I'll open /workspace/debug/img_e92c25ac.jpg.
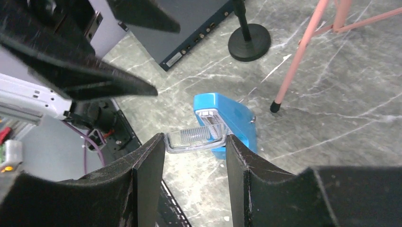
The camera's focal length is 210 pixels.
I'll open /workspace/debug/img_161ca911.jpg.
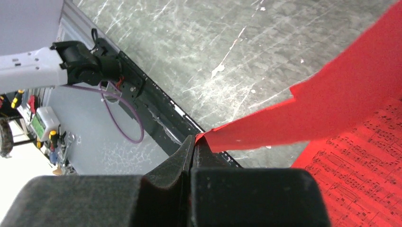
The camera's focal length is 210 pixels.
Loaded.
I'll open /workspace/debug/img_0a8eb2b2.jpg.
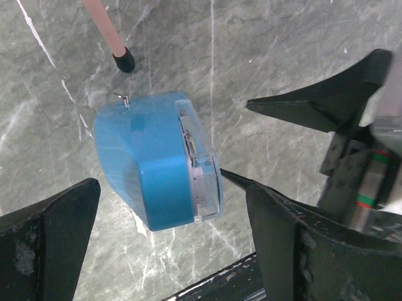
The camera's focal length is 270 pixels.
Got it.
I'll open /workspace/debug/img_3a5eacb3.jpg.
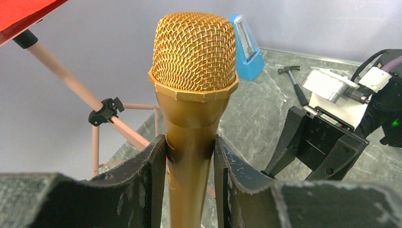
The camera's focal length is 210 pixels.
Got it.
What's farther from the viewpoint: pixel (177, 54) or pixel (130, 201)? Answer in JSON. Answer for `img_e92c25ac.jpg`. {"value": "pixel (177, 54)"}
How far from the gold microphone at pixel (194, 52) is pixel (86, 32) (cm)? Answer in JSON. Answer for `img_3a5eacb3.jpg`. {"value_cm": 54.8}
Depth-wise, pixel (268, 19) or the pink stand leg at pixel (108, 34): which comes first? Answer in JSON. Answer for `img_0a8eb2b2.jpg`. {"value": "pink stand leg at pixel (108, 34)"}
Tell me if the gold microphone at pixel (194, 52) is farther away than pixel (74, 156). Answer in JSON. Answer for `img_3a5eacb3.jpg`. {"value": false}
